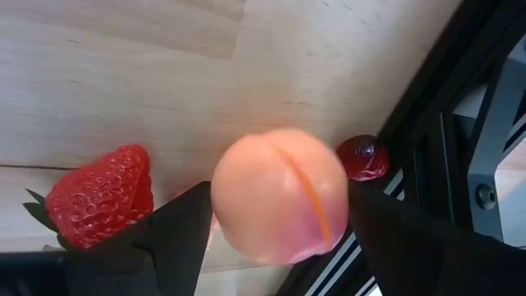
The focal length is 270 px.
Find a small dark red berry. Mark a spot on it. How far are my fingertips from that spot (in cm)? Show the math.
Where the fingertips would meet: pixel (288, 192), depth: about 10.9 cm
Small dark red berry: pixel (361, 158), depth: about 12.0 cm
Forward = object depth - fingertip depth = 12.0 - 10.9 = 1.1 cm
Right of the fingertips: about 3.4 cm
Down from the fingertips: about -1.3 cm
Straight-line distance = sqrt(forward^2 + right^2 + down^2) = sqrt(1.1^2 + 3.4^2 + (-1.3)^2) = 3.8 cm
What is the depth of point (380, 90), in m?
0.12
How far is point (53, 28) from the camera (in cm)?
7.2
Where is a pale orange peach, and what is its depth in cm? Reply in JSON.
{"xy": [279, 195], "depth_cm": 9.1}
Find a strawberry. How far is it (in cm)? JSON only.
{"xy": [98, 196], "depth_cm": 8.5}
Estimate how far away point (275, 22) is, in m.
0.09
